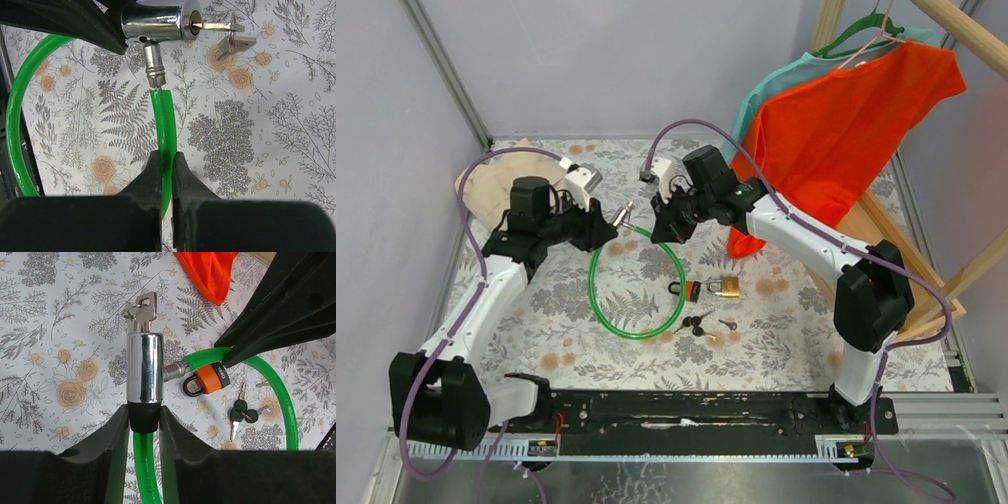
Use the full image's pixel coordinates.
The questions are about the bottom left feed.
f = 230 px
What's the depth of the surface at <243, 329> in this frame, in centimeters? Estimated at 16.4 centimeters.
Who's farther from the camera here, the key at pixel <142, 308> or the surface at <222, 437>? The more distant is the surface at <222, 437>.
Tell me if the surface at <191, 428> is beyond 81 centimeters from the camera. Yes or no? No
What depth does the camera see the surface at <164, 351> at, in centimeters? The camera is 36.3 centimeters from the surface at <164, 351>.
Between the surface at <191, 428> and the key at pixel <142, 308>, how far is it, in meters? Around 0.255 meters.
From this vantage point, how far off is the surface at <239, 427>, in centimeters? Estimated at 37.8 centimeters.
